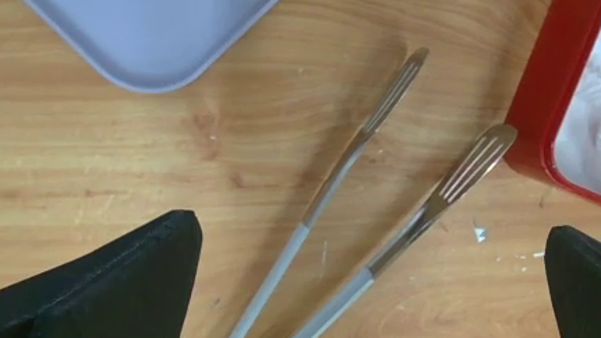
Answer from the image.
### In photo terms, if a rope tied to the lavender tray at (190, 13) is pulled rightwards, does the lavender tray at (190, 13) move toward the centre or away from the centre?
toward the centre

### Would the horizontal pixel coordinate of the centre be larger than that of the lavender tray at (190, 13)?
yes

